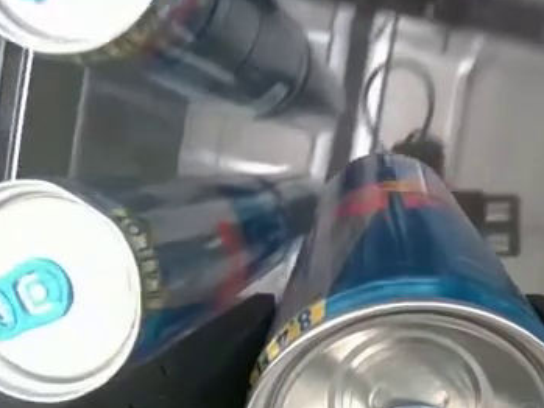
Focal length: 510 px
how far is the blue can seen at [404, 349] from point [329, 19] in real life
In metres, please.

0.197 m

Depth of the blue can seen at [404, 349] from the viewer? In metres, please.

0.069 m

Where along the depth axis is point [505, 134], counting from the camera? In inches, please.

8.5 in

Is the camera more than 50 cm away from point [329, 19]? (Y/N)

N

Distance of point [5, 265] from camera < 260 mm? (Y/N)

Y

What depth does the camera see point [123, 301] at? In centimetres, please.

11.8 cm

